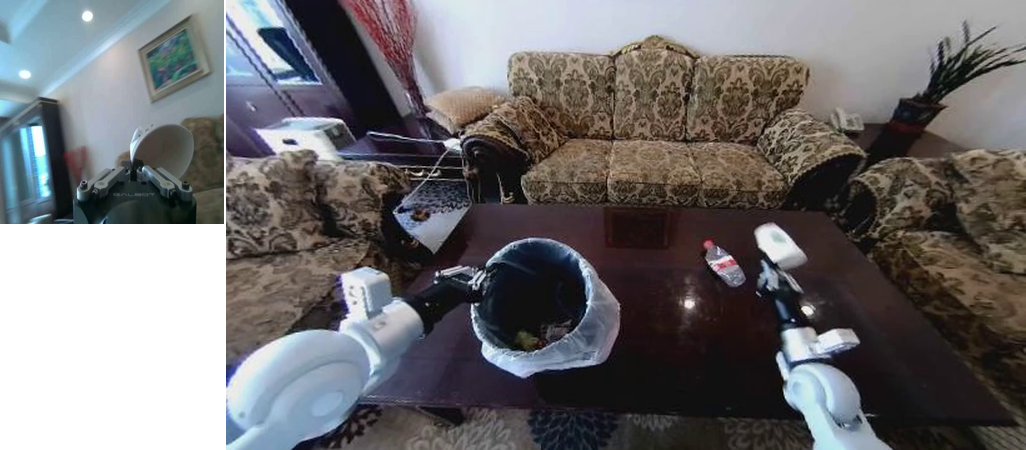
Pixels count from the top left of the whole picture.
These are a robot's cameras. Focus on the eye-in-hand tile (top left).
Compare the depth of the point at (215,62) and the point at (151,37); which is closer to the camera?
point at (215,62)
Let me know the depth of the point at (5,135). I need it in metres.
3.37
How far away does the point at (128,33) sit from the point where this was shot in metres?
2.42
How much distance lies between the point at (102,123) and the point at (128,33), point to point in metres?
1.17
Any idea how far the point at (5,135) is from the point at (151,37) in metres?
3.32
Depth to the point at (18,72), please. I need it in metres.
2.87
